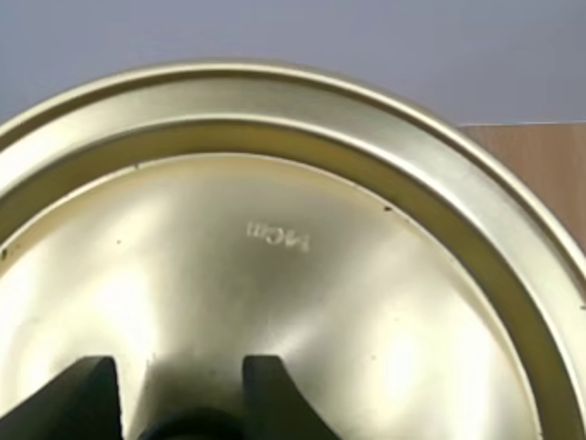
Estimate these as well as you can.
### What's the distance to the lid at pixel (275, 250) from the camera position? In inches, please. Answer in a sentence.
Along the camera's viewing axis, the lid at pixel (275, 250) is 5.9 inches out.

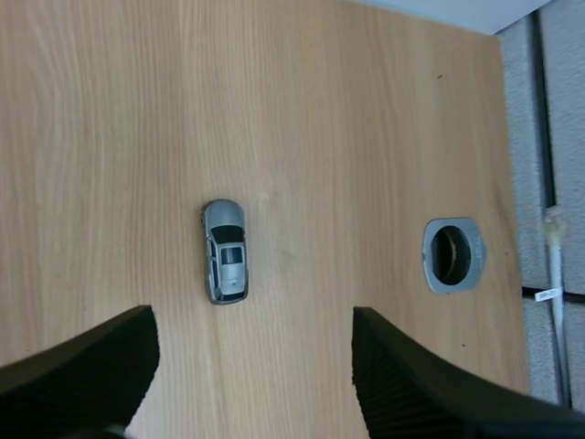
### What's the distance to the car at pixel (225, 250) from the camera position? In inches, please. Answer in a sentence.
Along the camera's viewing axis, the car at pixel (225, 250) is 8.8 inches out.

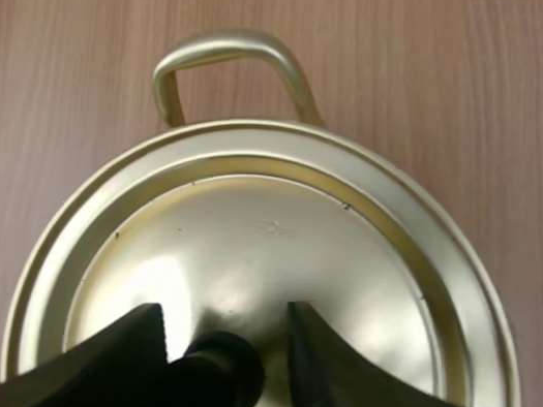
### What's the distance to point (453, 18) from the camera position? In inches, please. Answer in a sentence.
Along the camera's viewing axis, point (453, 18) is 7.0 inches out.

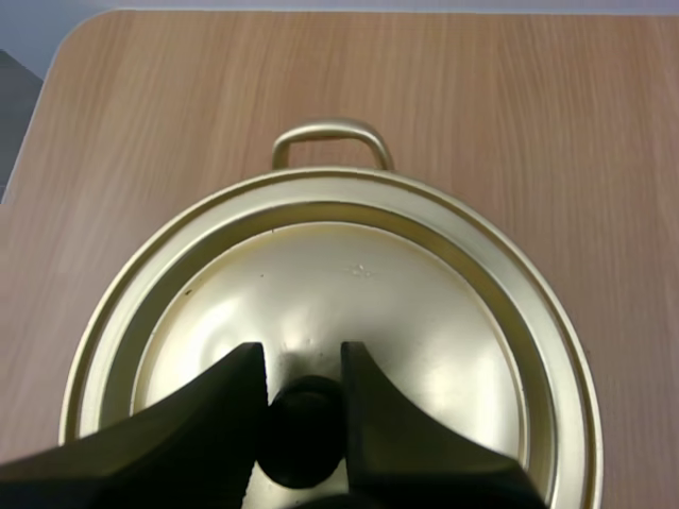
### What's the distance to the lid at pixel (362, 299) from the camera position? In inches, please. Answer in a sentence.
Along the camera's viewing axis, the lid at pixel (362, 299) is 5.8 inches out.

